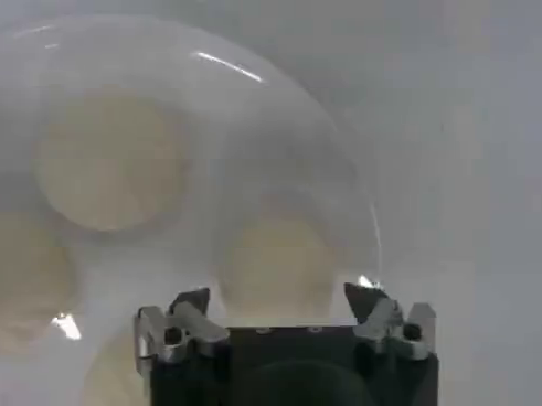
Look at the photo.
What is the true 3D distance from the point at x=48, y=138 to the point located at x=276, y=260? Report lengths in metres.

0.158 m

In this image, which is closer: the point at x=286, y=243 or the point at x=48, y=138?

The point at x=48, y=138

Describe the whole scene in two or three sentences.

Several pale, round, bun-like items sit in or under a clear, shiny round dish or cover on a plain light grey surface. A black gripper with two metal-jointed fingers reaches in from the bottom edge, with one of the round items between its fingers. The image is somewhat blurry, with a few bright reflections on the clear rim.

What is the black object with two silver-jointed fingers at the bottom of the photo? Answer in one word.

Gripper

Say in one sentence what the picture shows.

A black robot gripper is positioned over one of several pale round bun-like items inside a clear round dish or cover on a light surface.

